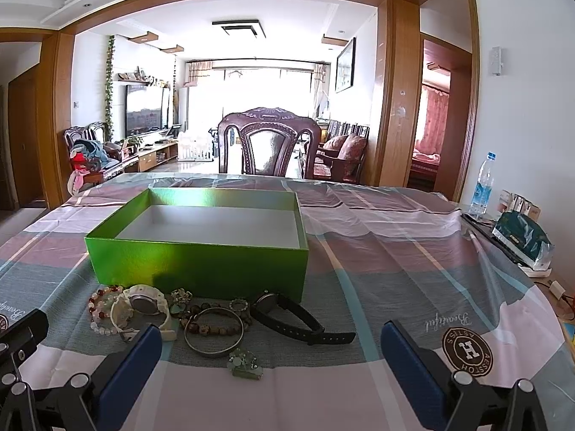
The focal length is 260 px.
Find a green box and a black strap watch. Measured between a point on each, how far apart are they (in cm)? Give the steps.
Green box: pixel (247, 248), depth ≈ 26.7 cm
Black strap watch: pixel (315, 336), depth ≈ 24.5 cm
Gap in the image plane ≈ 11.0 cm
Depth gap = 26.7 - 24.5 = 2.2 cm
Straight-line distance = √(gap in the image plane² + depth gap²) = √(11.0² + 2.2²) = 11.2 cm
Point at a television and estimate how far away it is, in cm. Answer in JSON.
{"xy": [145, 102], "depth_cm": 383.8}
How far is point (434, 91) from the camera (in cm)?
436.6
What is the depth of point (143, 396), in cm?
18.0
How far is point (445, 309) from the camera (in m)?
0.300
